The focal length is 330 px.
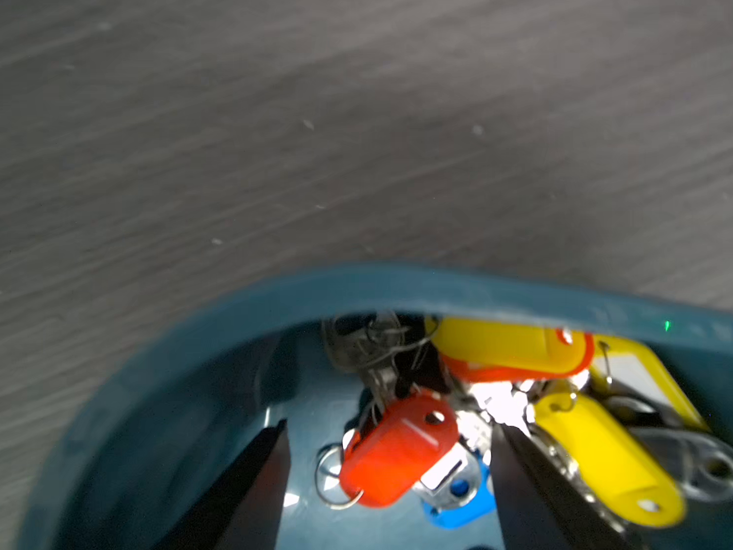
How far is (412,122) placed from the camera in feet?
0.33

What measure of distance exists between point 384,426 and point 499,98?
100 millimetres

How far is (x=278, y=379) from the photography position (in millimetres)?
108

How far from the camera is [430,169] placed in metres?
0.10

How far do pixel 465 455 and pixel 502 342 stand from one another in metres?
0.04

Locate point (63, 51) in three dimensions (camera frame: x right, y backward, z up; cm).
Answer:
(-8.3, -9.3, 5.8)

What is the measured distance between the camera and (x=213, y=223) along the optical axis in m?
0.10

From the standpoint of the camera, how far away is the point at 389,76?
0.10 metres

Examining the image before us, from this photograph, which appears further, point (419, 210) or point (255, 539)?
point (419, 210)

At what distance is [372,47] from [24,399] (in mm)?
147

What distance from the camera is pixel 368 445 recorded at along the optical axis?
3.98 inches

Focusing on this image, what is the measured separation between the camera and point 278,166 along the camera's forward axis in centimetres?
10.0

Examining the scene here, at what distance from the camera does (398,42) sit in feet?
0.31

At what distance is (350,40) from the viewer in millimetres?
95

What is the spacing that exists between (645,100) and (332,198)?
0.348ft

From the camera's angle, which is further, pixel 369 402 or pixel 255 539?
pixel 369 402

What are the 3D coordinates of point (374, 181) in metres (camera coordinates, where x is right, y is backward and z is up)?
(0.003, -0.102, 0.028)

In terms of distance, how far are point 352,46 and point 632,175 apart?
9.9cm

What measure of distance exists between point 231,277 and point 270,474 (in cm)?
5.3

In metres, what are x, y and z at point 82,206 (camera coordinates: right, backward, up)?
(-0.083, -0.100, 0.019)
